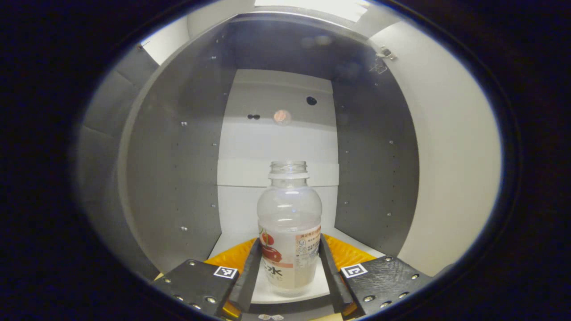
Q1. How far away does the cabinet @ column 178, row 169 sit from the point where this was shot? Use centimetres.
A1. 17.1

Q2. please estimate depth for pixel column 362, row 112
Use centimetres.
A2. 33.6

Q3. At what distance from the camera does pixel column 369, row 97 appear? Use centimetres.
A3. 29.7

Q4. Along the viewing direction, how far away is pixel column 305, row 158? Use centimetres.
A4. 45.5

